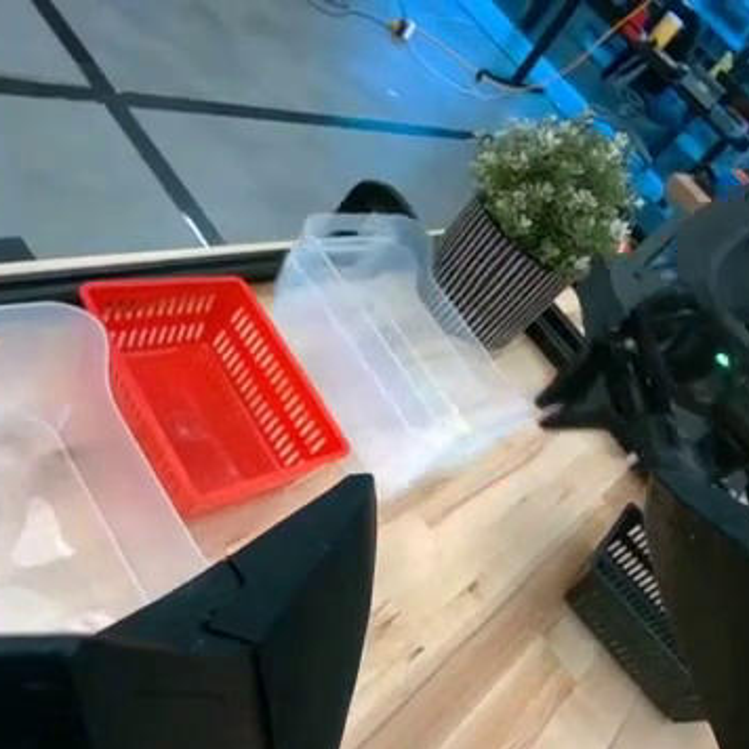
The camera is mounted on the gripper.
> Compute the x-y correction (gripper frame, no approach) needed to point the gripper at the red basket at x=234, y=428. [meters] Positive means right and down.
(-0.158, 0.131)
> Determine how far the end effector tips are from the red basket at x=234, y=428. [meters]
0.391
